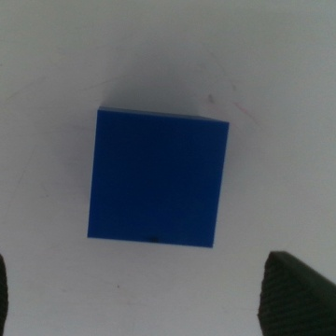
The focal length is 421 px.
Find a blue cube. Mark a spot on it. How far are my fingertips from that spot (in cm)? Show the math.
Where the fingertips would meet: at (136, 279), depth ≈ 11.9 cm
Blue cube: at (158, 177), depth ≈ 16.7 cm
Ahead = object depth − fingertip depth = 16.7 − 11.9 = 4.8 cm
Right of the fingertips ≈ 1.1 cm
Down from the fingertips ≈ -2.7 cm
Total distance = √(ahead² + right² + down²) = √(4.8² + 1.1² + (-2.7)²) = 5.6 cm
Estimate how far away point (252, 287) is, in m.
0.227
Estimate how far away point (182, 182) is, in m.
0.167
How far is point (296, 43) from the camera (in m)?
0.208
